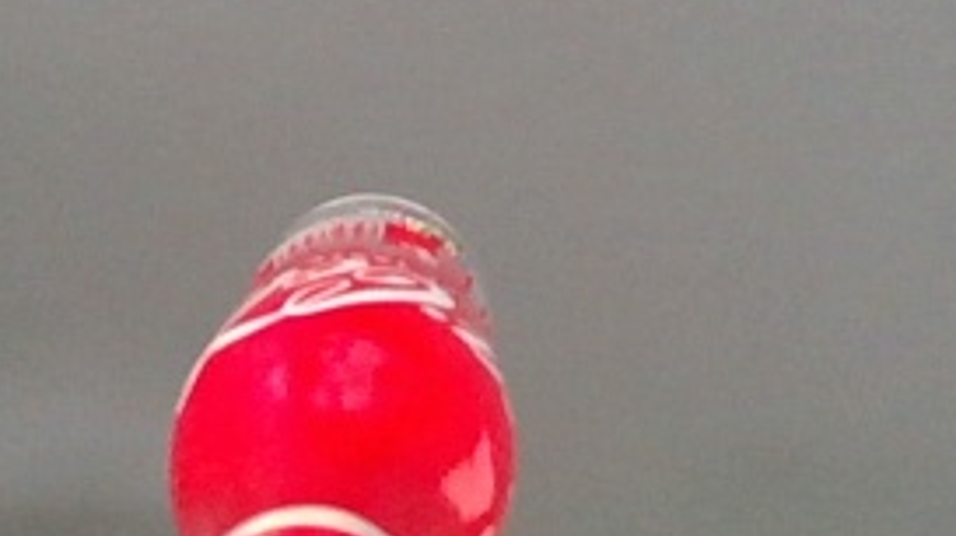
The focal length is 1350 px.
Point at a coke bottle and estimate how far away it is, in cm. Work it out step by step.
Pixel: (344, 422)
Edges: (178, 512), (496, 532)
Span in the image = sqrt((496 - 178)^2 + (532 - 512)^2) = 319 px
True span: about 4.2 cm
Distance = focal length * true span / span in the image = 1350 * 4.2 / 319 = 17.8 cm
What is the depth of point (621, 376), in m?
0.71
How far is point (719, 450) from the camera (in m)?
0.72
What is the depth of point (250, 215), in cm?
70.3
